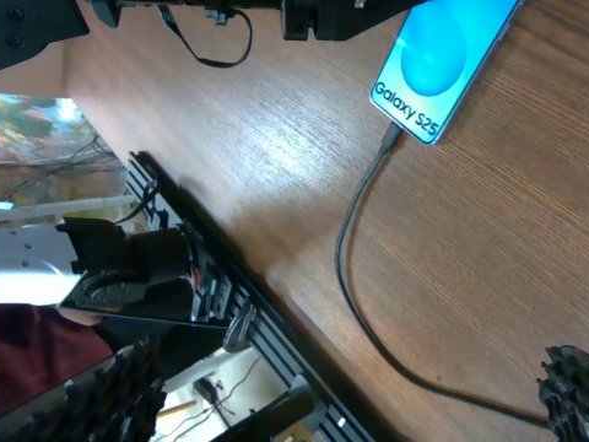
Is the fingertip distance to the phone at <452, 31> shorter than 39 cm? Yes
